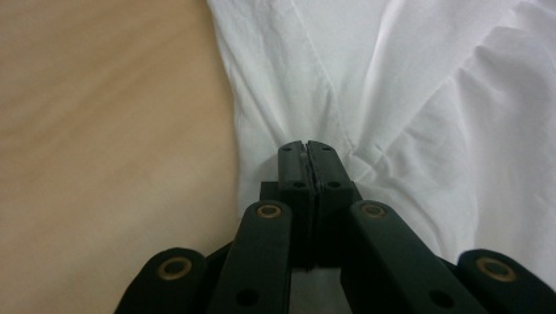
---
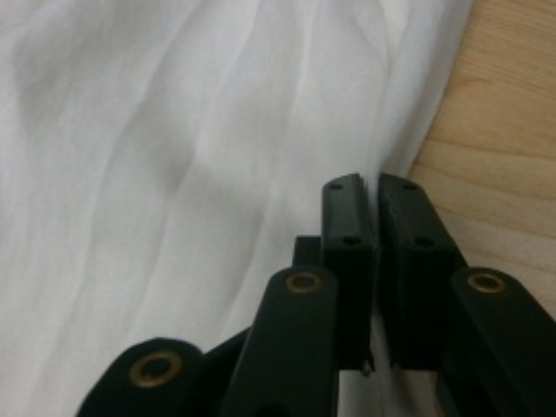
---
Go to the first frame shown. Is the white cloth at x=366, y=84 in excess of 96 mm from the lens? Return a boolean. true
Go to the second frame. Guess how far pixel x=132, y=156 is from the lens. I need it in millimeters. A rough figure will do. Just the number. 156
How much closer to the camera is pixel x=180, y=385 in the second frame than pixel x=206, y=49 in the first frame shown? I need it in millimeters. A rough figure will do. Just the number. 89
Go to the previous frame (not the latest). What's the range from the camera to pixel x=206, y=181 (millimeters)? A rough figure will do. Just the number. 118
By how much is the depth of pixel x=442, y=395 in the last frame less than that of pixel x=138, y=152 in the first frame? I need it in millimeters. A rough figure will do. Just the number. 49
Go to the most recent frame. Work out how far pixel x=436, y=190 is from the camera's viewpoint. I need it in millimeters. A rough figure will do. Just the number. 127
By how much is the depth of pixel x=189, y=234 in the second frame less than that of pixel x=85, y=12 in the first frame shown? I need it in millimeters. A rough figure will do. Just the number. 23
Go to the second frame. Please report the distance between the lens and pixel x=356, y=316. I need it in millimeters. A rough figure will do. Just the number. 80
